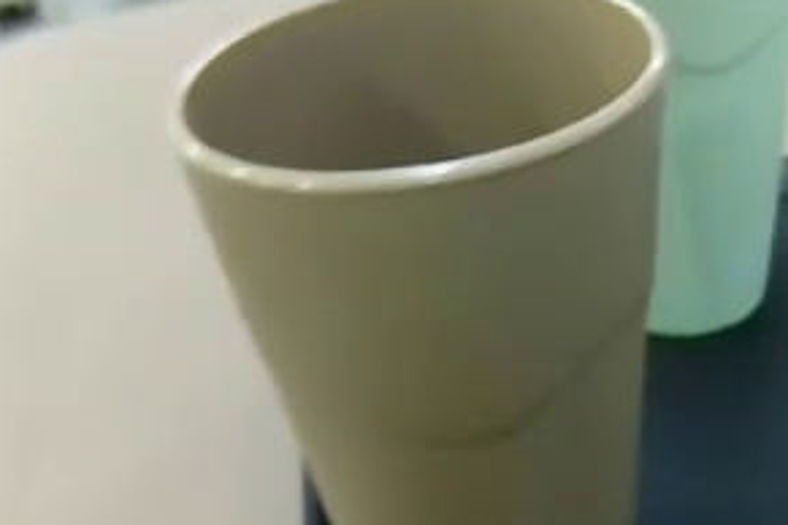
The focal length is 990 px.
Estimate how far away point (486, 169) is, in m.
0.132
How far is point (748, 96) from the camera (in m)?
0.284
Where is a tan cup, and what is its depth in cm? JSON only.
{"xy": [486, 85], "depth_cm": 20.7}
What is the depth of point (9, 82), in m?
0.634
